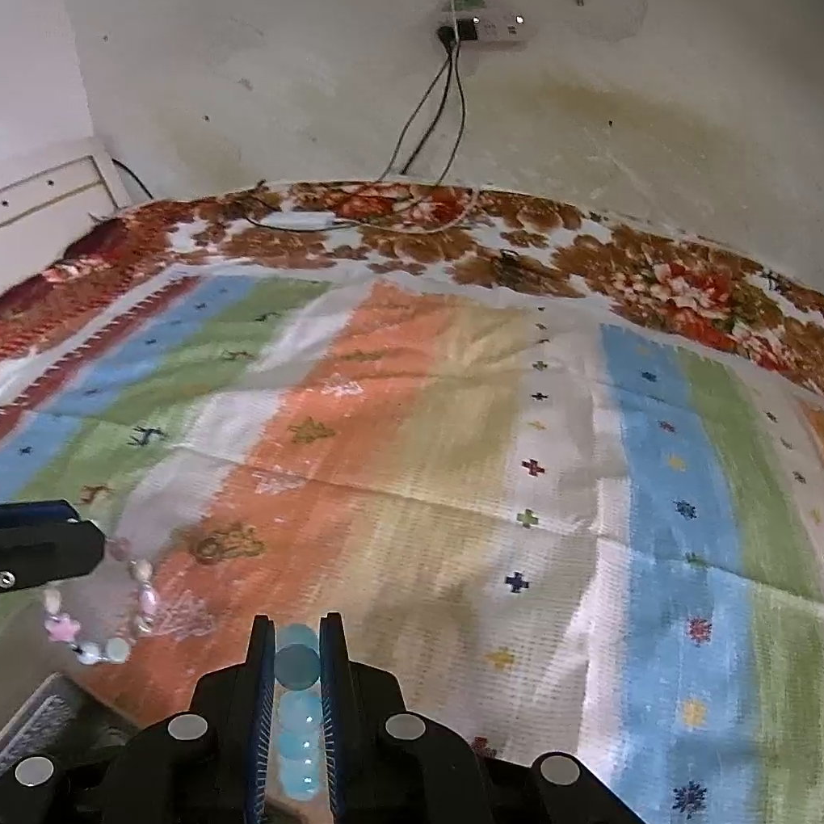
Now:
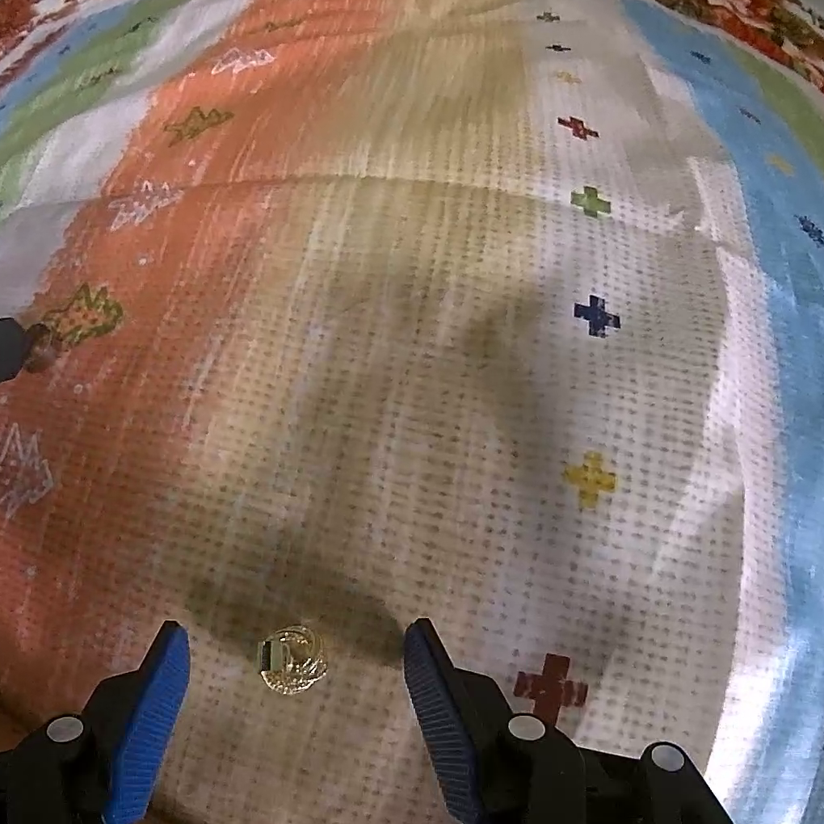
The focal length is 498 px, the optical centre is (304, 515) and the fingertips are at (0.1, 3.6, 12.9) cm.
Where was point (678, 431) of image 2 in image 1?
[550, 635]
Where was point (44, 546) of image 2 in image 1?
[203, 659]
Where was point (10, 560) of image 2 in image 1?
[176, 663]
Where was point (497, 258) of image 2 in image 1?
[469, 552]
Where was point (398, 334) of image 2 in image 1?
[414, 588]
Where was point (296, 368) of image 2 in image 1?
[363, 598]
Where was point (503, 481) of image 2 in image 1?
[457, 658]
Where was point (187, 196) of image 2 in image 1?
[306, 486]
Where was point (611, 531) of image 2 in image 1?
[510, 682]
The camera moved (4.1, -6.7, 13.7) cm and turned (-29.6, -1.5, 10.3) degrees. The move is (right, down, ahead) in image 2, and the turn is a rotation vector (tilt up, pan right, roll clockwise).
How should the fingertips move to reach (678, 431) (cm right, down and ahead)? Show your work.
In image 1: (550, 635)
Lens distortion: too large to triangulate
Depth by eye ≈ 11.6 cm
Right of the camera ≈ 11.2 cm
Down from the camera ≈ -2.5 cm
Offset = (right, down, depth) - fingertips = (11.2, -2.5, 11.6) - (0.1, 3.6, 12.9) = (11.1, -6.1, -1.3) cm
Is that point where the fingertips would close? no
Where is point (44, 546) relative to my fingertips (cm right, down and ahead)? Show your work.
In image 1: (203, 659)
Lens distortion: too large to triangulate
Depth by eye ≈ 15.4 cm
Right of the camera ≈ -8.9 cm
Down from the camera ≈ 1.1 cm
Offset = (right, down, depth) - fingertips = (-8.9, 1.1, 15.4) - (0.1, 3.6, 12.9) = (-9.0, -2.5, 2.5) cm
Is that point where the fingertips would close? no
